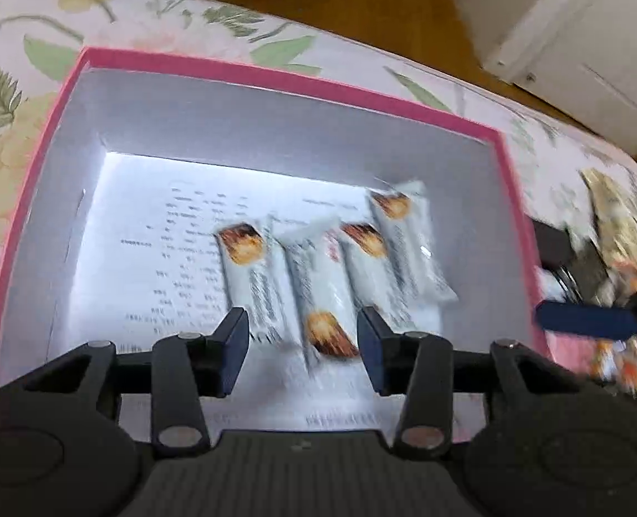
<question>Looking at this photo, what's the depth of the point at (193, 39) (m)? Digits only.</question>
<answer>0.35</answer>
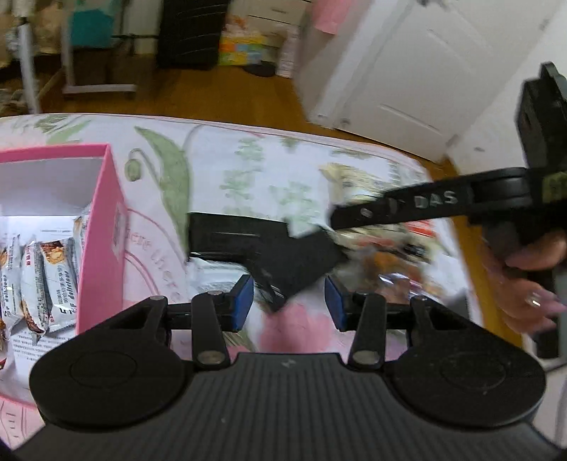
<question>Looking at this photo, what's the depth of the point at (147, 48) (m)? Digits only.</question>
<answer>1.17</answer>
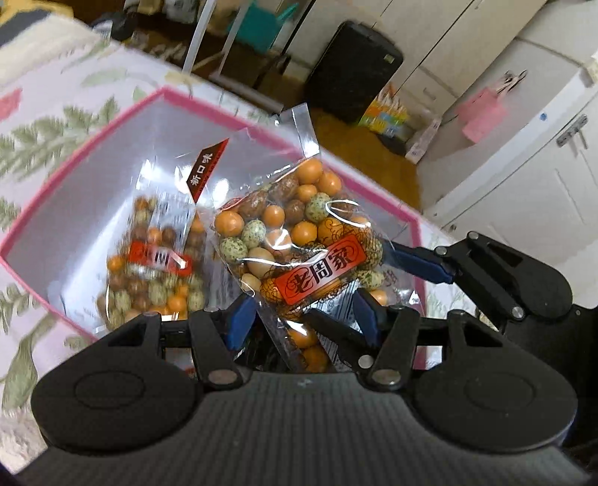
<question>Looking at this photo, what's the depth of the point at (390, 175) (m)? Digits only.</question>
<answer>1.44</answer>
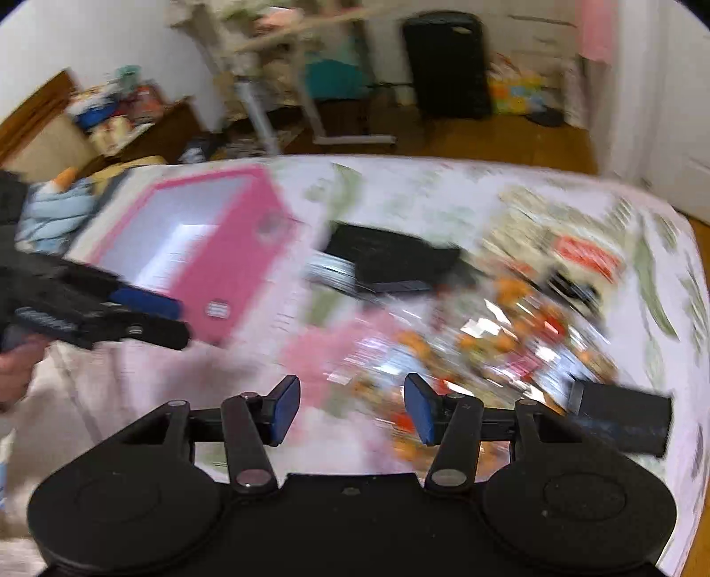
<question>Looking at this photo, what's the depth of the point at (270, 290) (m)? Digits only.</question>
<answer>0.41</answer>
